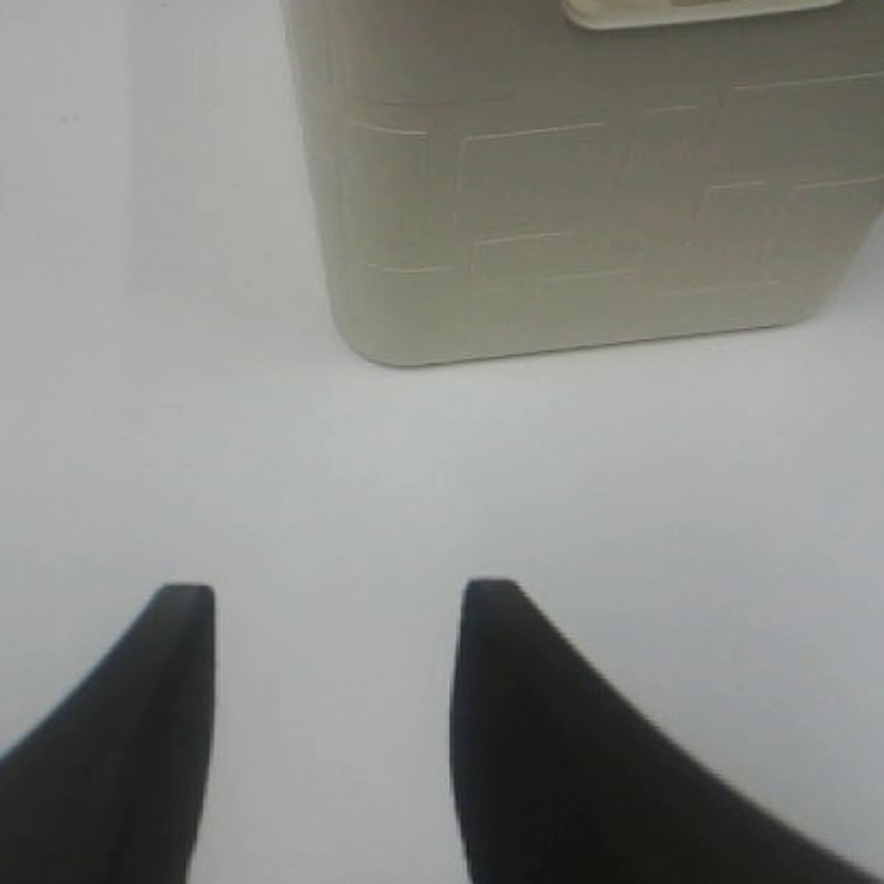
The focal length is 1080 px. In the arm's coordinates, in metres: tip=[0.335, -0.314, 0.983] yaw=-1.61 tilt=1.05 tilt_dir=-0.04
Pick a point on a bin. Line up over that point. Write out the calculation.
Bin: pixel (595, 182)
Spot straight below the gripper: below the image
Offset right in the image: about 0.092 m
Offset up in the image: about 0.227 m
Image right, in the arm's axes = (cos(yaw), sin(yaw)) = (cos(-1.61), sin(-1.61)) = (-0.039, -0.999)
Image up, in the arm's axes = (-sin(yaw), cos(yaw)) = (0.999, -0.039)
Move = offset right * image right + offset up * image up = 0.092 * (-0.039, -0.999) + 0.227 * (0.999, -0.039) = (0.223, -0.101) m
Target = tip + move = (0.335, -0.314) + (0.223, -0.101) = (0.558, -0.415) m
Distance to move = sqrt(0.223^2 + (-0.101)^2) = 0.245 m
Lined up to begin with (within 0.02 m)? 0.245 >= 0.02, so no
